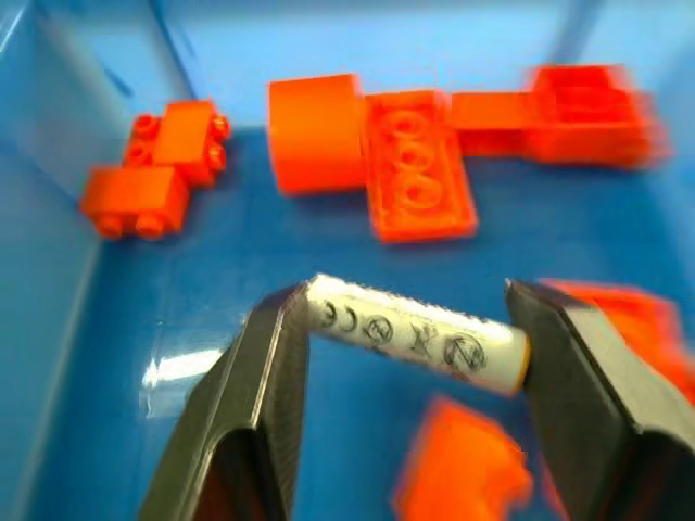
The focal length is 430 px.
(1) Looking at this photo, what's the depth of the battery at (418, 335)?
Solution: 91 mm.
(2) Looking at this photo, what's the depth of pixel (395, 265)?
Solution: 153 mm.
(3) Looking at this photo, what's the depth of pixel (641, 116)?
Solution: 155 mm.
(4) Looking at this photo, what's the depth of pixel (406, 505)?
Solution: 104 mm.
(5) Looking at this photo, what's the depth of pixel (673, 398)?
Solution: 61 mm.
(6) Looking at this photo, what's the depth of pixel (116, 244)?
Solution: 168 mm.
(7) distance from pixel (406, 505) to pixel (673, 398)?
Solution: 66 mm.
